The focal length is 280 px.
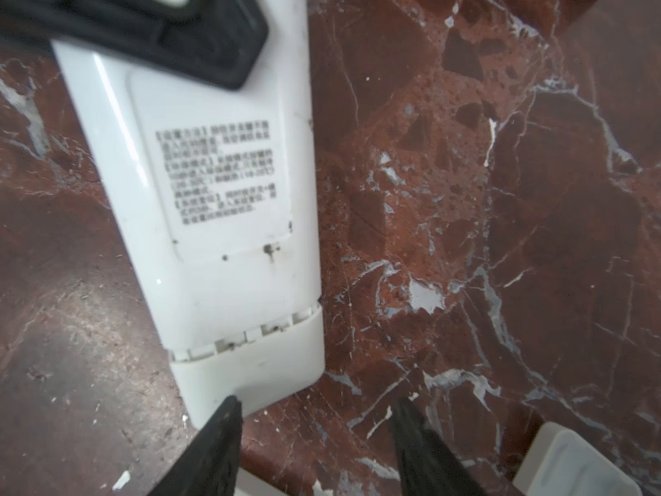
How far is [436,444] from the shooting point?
7.2 centimetres

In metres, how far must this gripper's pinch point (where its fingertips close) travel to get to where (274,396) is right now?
0.015

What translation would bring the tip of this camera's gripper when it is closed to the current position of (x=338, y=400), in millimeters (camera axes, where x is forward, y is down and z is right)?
(40, 17, 10)

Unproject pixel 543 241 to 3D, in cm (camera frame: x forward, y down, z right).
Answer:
(16.4, -0.3, 11.8)

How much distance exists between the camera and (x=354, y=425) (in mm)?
134

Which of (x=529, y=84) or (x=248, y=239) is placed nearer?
(x=248, y=239)

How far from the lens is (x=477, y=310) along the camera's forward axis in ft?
0.499

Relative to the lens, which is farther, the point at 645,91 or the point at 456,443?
the point at 645,91

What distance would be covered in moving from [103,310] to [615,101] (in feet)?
0.996

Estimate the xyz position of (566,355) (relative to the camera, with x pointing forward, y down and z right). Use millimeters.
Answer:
(159, 54, 127)

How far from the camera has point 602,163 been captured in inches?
6.96

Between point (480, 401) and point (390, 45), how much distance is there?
0.606ft

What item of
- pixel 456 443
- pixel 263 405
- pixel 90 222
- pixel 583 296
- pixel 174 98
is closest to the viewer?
pixel 174 98

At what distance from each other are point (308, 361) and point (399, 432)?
0.036m

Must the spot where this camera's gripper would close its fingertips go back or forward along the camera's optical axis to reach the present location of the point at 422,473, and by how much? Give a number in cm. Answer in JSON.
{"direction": "back", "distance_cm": 2.4}

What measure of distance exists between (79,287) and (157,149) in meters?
0.101

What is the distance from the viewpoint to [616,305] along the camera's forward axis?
0.552ft

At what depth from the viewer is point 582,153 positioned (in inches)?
6.88

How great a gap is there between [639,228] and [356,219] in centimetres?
17.1

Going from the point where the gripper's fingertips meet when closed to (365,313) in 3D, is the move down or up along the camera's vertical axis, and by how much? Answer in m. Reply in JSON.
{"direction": "up", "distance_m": 0.021}

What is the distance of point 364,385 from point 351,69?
154mm

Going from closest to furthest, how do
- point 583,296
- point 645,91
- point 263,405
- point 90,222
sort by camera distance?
point 263,405 → point 90,222 → point 583,296 → point 645,91

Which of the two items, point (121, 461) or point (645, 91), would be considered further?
point (645, 91)

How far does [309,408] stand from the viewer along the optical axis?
5.14 inches

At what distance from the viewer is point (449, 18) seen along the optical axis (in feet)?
0.551

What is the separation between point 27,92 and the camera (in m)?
0.121

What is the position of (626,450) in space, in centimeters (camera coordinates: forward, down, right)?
(16.0, 10.2, 15.8)
